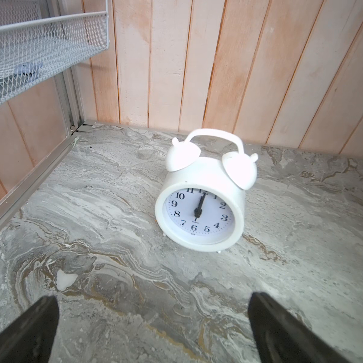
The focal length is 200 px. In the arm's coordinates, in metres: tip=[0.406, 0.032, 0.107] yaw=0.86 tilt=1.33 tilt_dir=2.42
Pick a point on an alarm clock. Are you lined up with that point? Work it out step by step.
Alarm clock: pixel (200, 207)
Going straight down, the gripper lands at: (151, 354)
Gap right in the image ≈ 0.045 m
Gap up in the image ≈ 0.094 m
Image right, in the arm's axes = (cos(yaw), sin(yaw)) = (cos(0.86), sin(0.86)) = (0.652, 0.758)
Image up, in the arm's axes = (-sin(yaw), cos(yaw)) = (-0.758, 0.652)
Move = gap right × image right + gap up × image up = 0.045 × (0.652, 0.758) + 0.094 × (-0.758, 0.652) = (-0.042, 0.095) m
New position = tip + move = (0.406, 0.032) + (-0.042, 0.095) = (0.364, 0.127) m
Distance to move = √((-0.042)² + 0.095²) = 0.104 m
Lined up (within 0.02 m)? 0.104 ≥ 0.02, so no
